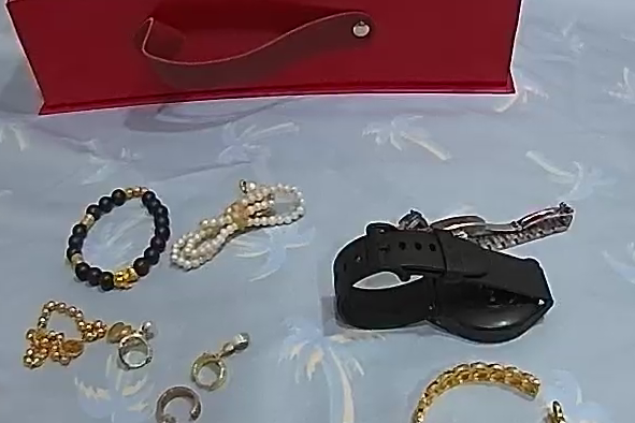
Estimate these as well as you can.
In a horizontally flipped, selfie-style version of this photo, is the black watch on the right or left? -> left
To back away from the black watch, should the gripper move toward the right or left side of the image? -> left
